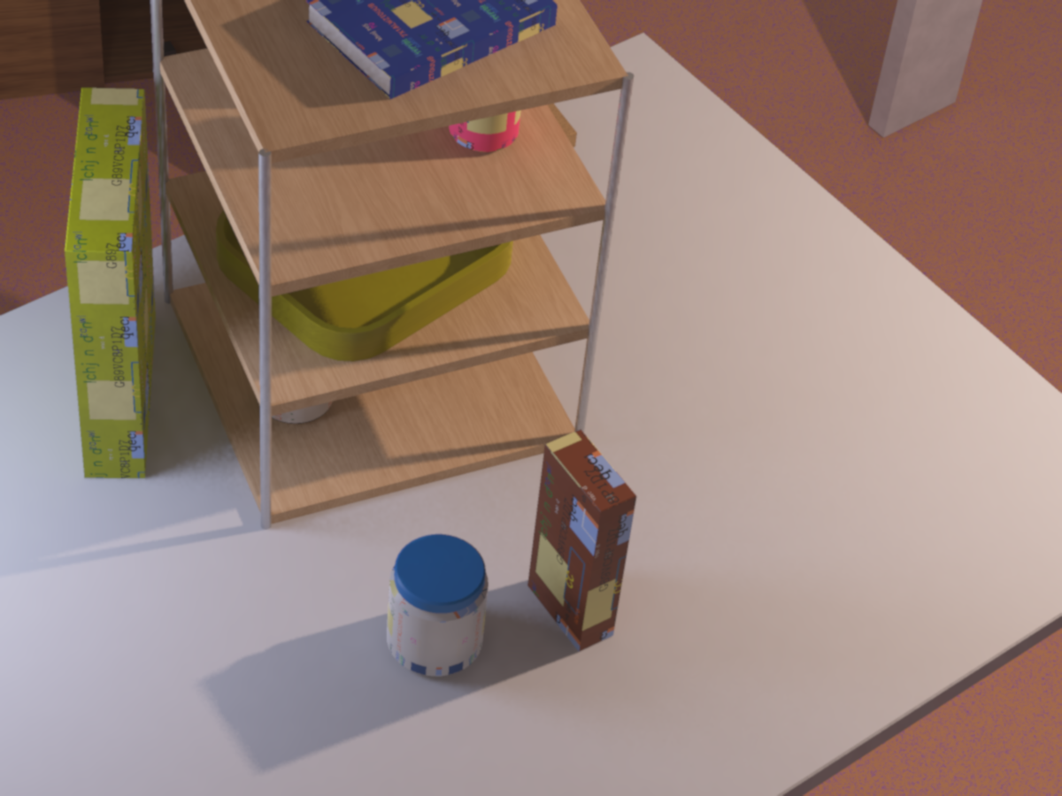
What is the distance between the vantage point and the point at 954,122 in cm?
415.4

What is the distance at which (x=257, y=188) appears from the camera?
2150mm

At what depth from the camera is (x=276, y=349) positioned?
2.23 metres

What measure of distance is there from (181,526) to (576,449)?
0.41 metres

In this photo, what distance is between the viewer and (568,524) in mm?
2149

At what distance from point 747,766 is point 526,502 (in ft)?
1.14

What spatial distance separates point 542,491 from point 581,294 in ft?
1.36

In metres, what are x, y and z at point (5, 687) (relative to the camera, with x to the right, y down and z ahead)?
(-0.459, 0.253, 2.157)

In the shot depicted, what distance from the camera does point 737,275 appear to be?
101.44 inches

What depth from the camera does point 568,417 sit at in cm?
240.5

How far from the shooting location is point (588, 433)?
7.909 ft

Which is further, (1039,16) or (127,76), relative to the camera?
(1039,16)

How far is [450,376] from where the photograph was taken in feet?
7.97

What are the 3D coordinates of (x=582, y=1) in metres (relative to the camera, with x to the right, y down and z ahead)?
(0.090, -0.691, 4.297)

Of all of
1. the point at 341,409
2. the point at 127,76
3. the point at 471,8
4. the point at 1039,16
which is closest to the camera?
the point at 471,8

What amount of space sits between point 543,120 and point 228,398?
422mm

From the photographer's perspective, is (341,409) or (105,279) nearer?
(105,279)
